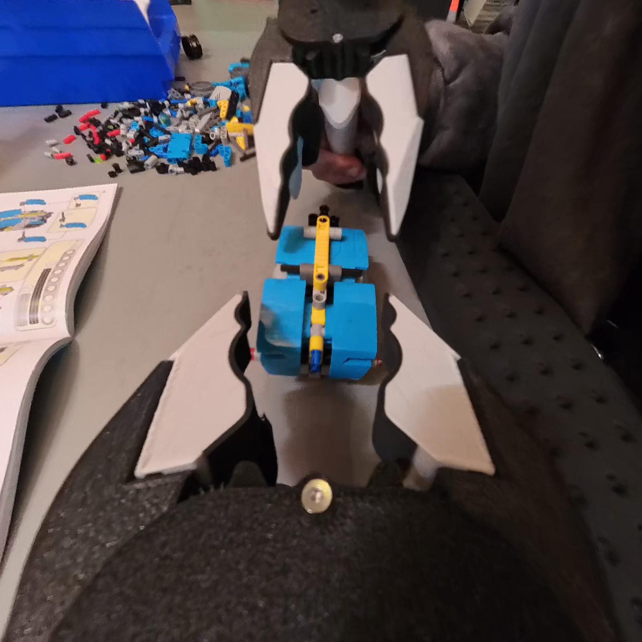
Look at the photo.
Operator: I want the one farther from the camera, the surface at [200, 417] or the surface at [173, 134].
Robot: The surface at [173, 134], I'd say.
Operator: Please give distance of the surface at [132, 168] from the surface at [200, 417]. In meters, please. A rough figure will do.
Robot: Best guess: 0.35 m.
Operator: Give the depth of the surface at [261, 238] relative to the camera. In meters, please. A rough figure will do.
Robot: 0.26 m, roughly.
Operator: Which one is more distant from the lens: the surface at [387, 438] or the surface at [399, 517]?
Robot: It's the surface at [387, 438].
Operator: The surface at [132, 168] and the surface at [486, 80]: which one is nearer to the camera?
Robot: The surface at [486, 80] is the nearer one.
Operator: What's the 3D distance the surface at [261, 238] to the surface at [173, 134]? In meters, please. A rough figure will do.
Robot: Somewhere around 0.21 m.
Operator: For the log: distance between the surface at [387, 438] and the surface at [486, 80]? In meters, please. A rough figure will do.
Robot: That's roughly 0.34 m.
